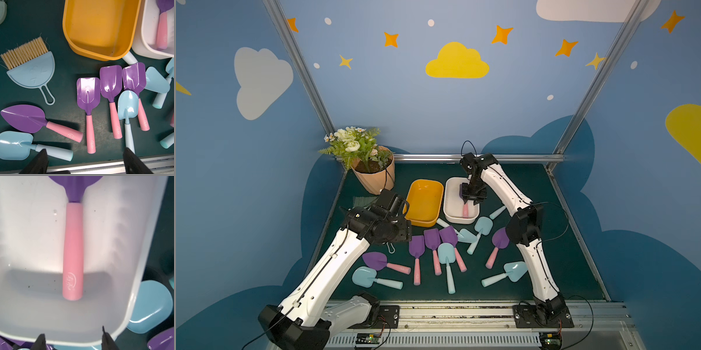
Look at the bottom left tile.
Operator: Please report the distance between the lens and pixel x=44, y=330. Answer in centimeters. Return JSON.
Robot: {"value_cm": 15.6}
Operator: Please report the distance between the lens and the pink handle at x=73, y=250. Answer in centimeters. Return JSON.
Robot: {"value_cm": 15.2}
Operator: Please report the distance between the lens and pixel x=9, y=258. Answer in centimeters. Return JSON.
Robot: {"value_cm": 17.2}
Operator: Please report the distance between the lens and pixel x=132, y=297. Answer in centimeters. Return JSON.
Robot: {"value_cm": 12.7}
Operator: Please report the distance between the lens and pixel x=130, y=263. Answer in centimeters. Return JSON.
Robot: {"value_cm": 13.0}
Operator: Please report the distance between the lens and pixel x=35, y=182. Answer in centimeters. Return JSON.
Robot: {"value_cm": 14.4}
